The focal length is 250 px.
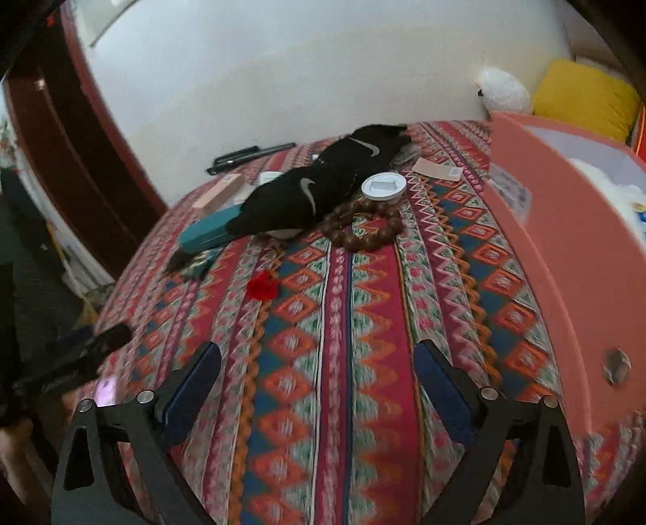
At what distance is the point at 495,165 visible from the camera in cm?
23.8

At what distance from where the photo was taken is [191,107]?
620mm

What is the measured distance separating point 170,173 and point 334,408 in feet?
3.332

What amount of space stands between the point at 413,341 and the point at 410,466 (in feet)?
0.360

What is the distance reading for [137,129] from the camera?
25.90 inches

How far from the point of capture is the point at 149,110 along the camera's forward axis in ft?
1.993

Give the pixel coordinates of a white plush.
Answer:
[505, 91]

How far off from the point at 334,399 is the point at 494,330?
158 millimetres

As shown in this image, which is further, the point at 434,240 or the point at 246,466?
the point at 434,240

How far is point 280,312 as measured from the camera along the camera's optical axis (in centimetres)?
27.4

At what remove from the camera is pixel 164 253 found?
0.497 metres

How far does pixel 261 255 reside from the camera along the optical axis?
1.170 feet

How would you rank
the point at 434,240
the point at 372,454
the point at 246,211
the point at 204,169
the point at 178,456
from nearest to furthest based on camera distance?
the point at 372,454
the point at 178,456
the point at 434,240
the point at 246,211
the point at 204,169

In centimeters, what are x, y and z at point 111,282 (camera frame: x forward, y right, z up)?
(146.2, -163.3, -6.2)

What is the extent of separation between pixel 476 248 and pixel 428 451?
0.723 ft

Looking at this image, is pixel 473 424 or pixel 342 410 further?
pixel 342 410

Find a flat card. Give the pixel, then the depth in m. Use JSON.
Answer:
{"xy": [438, 169], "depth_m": 0.375}

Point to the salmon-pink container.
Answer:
(565, 250)

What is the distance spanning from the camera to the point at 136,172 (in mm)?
797

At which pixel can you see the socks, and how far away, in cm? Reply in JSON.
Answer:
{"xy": [323, 190], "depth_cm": 34.3}

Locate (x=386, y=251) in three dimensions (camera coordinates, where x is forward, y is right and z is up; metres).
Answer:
(0.287, 0.080, 0.027)
